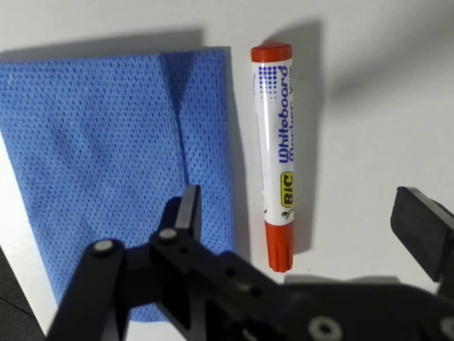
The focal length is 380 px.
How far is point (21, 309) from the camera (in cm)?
135.8
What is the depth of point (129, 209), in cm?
23.7
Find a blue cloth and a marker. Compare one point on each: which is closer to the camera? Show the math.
Blue cloth: pixel (113, 121), depth ≈ 20.8 cm
Marker: pixel (271, 54), depth ≈ 17.6 cm
Depths: 17.6 < 20.8
Answer: marker
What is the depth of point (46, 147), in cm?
21.7
